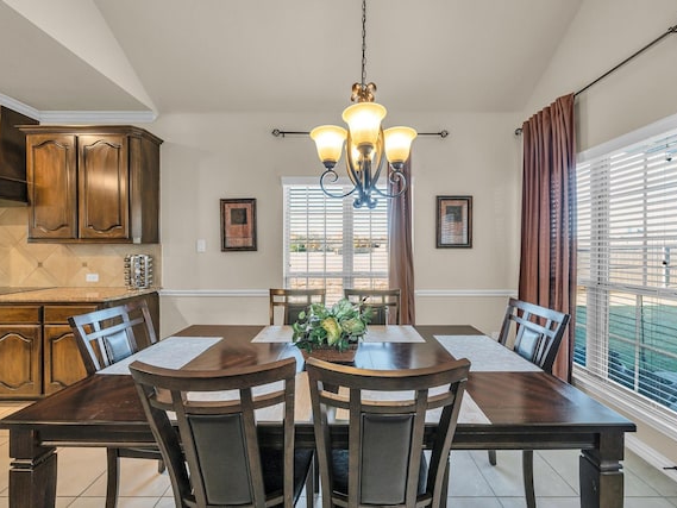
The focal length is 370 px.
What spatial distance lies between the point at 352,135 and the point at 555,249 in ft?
6.81

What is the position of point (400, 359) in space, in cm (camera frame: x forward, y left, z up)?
(169, -28, -49)

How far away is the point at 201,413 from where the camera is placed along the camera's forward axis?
3.23 ft

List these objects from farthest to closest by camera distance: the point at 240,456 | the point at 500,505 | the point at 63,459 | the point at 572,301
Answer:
the point at 572,301 → the point at 63,459 → the point at 500,505 → the point at 240,456

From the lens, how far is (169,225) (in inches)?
145

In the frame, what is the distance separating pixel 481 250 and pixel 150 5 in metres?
3.47

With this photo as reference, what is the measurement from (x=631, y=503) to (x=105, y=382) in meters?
2.49

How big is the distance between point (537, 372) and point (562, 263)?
1.55m

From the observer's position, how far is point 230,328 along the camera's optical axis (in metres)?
2.31

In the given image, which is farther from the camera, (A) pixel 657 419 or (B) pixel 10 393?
(B) pixel 10 393

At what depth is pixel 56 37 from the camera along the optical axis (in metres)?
2.51

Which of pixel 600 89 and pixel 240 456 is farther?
pixel 600 89

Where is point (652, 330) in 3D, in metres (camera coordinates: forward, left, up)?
(2.24, -1.92, -0.47)

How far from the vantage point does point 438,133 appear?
142 inches

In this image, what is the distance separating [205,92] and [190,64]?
0.89 ft

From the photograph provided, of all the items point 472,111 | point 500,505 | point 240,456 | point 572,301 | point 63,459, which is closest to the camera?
point 240,456

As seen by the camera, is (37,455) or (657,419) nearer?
(37,455)

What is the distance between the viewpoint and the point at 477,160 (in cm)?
363

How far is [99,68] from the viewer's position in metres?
2.87

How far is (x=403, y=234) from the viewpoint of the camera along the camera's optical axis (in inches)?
138

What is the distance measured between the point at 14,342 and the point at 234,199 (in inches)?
82.4

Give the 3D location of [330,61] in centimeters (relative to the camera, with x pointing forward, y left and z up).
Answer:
(314, 7, 163)

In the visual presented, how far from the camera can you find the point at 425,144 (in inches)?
143
